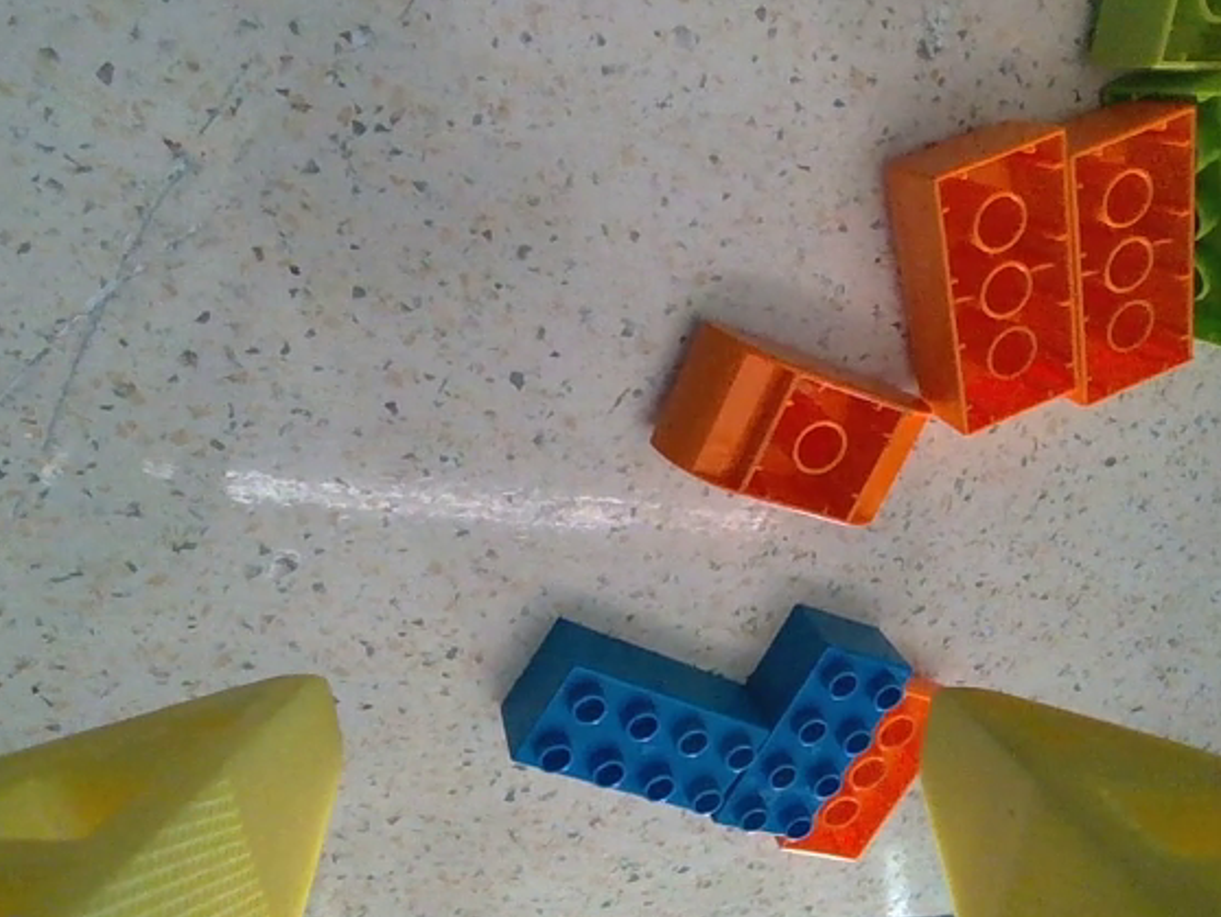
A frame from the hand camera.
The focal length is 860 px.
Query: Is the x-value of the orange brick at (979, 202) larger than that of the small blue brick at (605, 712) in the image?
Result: yes
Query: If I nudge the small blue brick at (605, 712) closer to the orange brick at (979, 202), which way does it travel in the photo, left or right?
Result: right
